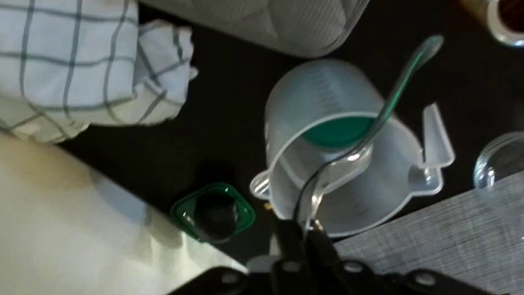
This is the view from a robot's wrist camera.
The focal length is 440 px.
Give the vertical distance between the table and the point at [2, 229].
Around 12.6 cm.
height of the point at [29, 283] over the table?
Around 16.3 cm.
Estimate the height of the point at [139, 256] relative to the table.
Around 7.7 cm.
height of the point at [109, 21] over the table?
Around 2.3 cm.
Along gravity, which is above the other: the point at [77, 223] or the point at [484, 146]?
The point at [77, 223].
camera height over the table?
Around 37.7 cm.
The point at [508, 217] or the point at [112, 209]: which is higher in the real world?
The point at [112, 209].
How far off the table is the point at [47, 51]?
Around 4.5 cm.
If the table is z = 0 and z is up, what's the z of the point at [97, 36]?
Around 3.2 cm.
